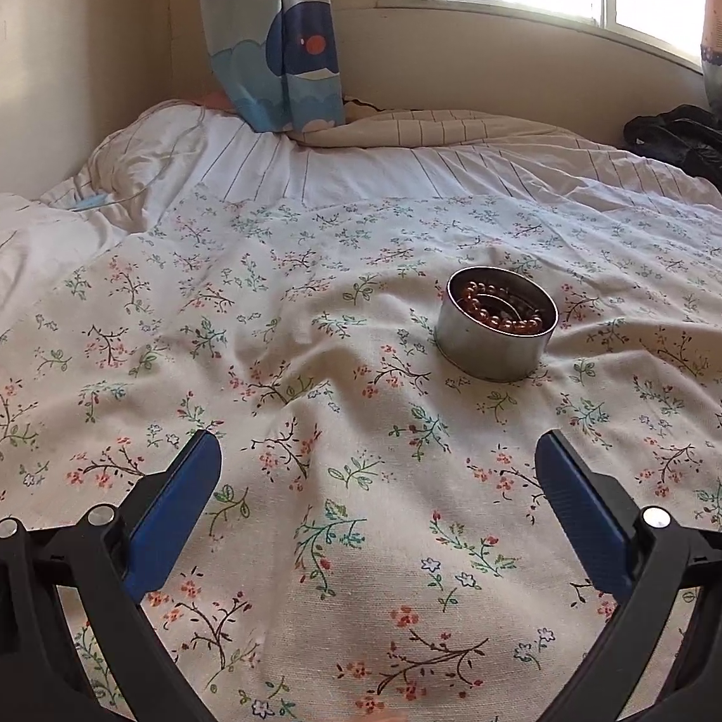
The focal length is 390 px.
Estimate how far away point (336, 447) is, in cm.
22.1
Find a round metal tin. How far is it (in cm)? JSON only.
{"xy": [496, 331], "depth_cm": 27.6}
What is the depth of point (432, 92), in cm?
98.6
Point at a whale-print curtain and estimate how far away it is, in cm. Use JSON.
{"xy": [277, 45], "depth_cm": 75.6}
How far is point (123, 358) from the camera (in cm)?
28.6
